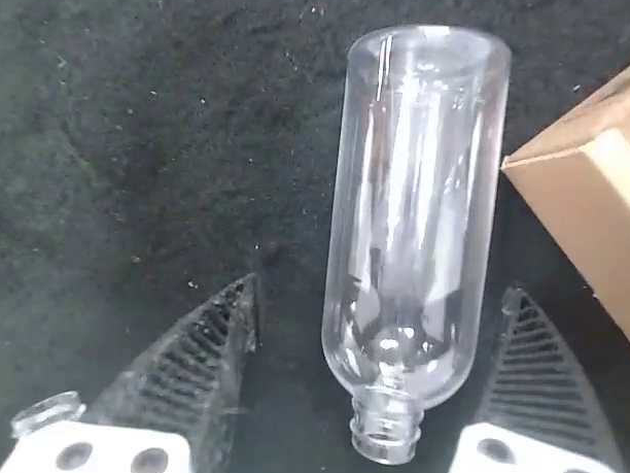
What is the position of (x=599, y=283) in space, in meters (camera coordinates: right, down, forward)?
(0.076, 0.013, 0.127)

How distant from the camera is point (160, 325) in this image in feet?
0.51

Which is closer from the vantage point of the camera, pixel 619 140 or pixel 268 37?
pixel 619 140

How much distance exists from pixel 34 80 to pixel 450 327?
0.15m

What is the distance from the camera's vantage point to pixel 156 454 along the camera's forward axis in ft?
0.24

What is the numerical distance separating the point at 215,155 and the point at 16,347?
95 mm

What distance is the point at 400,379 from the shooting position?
120 mm

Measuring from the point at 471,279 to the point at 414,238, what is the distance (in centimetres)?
2.1

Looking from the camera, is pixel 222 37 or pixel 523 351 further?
pixel 222 37

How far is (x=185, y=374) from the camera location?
0.10m

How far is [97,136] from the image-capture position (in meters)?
0.15

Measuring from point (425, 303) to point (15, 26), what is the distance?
15.7 centimetres

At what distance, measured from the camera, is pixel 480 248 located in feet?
0.41

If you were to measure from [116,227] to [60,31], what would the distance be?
67 mm

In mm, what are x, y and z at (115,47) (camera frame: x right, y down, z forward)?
(-65, -62, 151)

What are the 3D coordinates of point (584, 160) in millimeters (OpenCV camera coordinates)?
(56, -16, 98)

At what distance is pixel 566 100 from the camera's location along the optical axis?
0.477 ft

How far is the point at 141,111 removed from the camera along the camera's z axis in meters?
0.15

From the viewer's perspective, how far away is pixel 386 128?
11.4 cm

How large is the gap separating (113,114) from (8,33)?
45 millimetres

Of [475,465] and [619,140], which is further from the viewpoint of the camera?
[619,140]

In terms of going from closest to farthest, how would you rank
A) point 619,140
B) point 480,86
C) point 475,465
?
1. point 475,465
2. point 619,140
3. point 480,86

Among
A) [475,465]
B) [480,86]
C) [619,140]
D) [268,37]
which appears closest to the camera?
[475,465]
